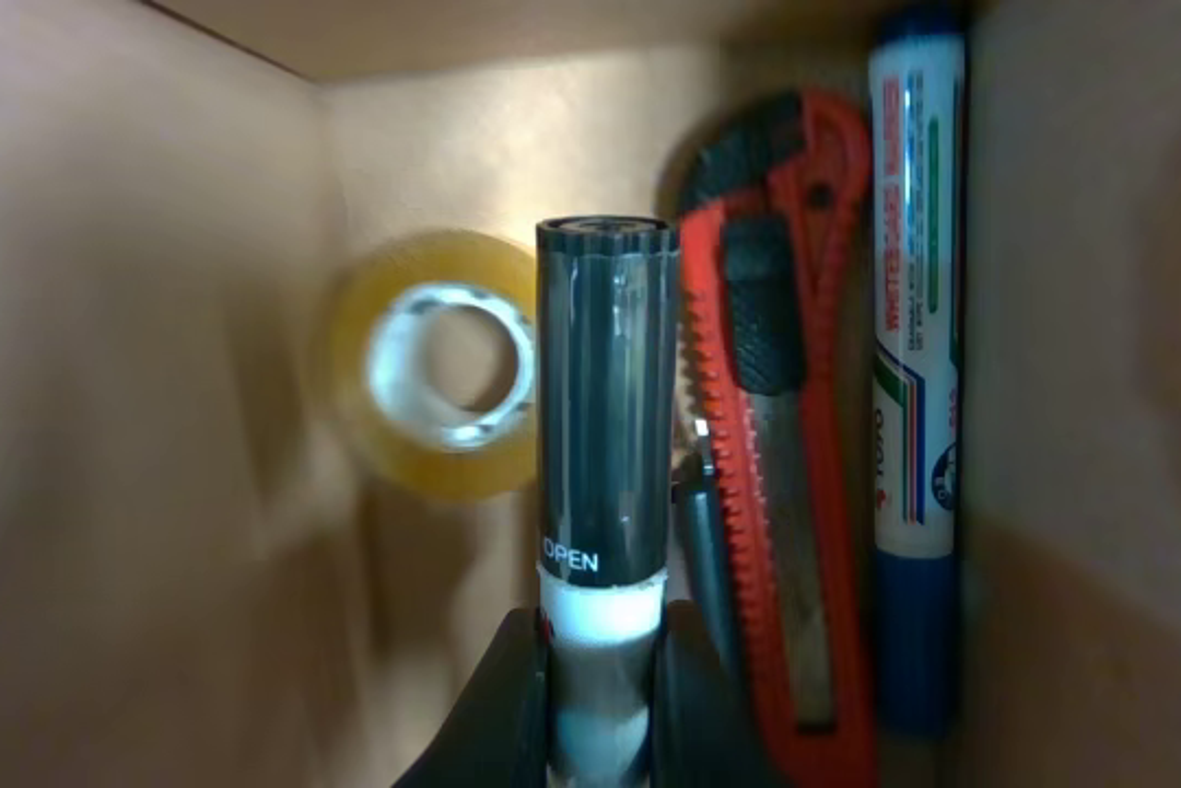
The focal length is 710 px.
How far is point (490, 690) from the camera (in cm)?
7.0
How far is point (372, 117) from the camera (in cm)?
15.0
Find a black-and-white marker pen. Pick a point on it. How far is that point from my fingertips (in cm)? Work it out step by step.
Where the fingertips would meet: at (578, 646), depth ~ 9.5 cm
Black-and-white marker pen: at (611, 255), depth ~ 6.6 cm
Forward = object depth - fingertip depth = 6.6 - 9.5 = -2.9 cm
Right of the fingertips ~ 0.3 cm
Down from the fingertips ~ -4.7 cm
Straight-line distance = sqrt(forward**2 + right**2 + down**2) = sqrt((-2.9)**2 + 0.3**2 + (-4.7)**2) = 5.5 cm
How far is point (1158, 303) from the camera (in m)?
0.08
